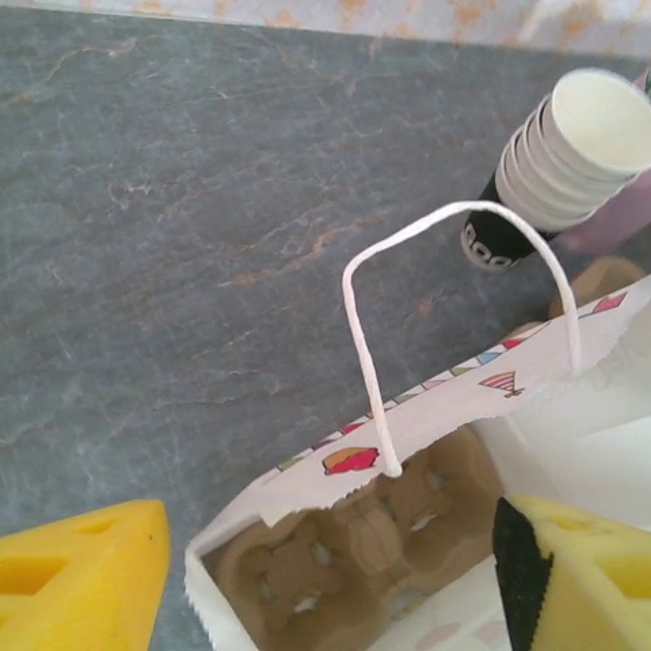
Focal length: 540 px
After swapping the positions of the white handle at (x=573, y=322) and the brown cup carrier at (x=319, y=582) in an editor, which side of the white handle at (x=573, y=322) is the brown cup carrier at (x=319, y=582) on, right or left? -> Right.
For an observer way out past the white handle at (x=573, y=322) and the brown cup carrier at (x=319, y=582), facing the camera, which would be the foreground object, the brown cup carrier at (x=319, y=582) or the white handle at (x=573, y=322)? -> The brown cup carrier.
